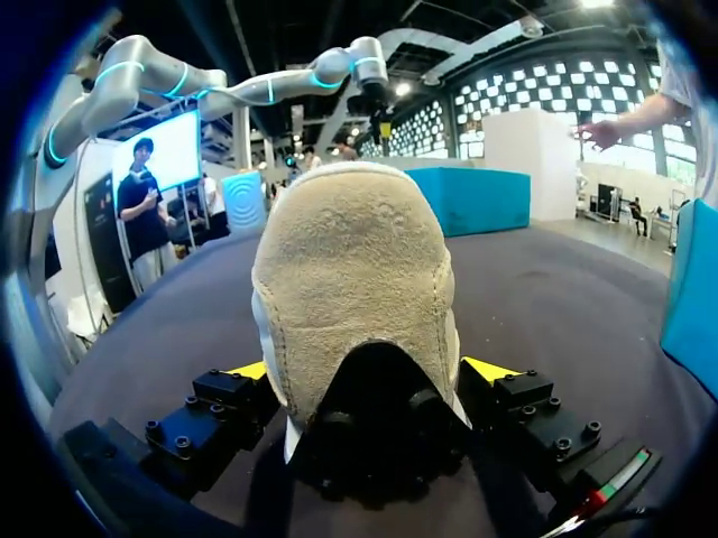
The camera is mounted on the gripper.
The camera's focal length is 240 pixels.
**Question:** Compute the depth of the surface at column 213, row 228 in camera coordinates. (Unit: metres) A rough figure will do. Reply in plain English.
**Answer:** From where the picture was taken, the surface at column 213, row 228 is about 3.1 meters away.

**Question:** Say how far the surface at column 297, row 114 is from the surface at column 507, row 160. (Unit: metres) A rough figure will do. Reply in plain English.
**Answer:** The straight-line distance between the surface at column 297, row 114 and the surface at column 507, row 160 is 5.9 meters.

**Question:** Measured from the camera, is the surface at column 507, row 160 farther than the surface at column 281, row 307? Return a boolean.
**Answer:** true

